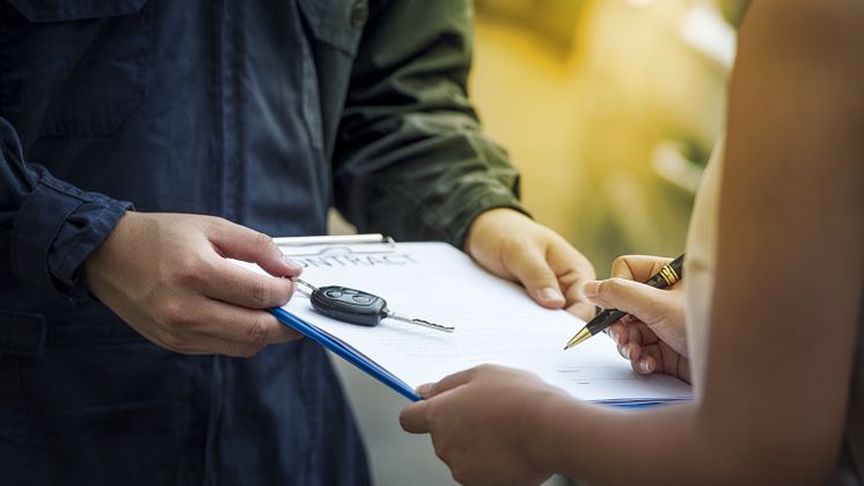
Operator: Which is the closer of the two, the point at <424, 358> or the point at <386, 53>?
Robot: the point at <424, 358>
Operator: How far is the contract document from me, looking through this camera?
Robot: 87.1 centimeters
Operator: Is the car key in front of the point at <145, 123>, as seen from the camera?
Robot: yes
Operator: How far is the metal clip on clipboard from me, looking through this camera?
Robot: 96.8 centimeters
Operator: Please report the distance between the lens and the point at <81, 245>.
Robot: 85.9 centimeters
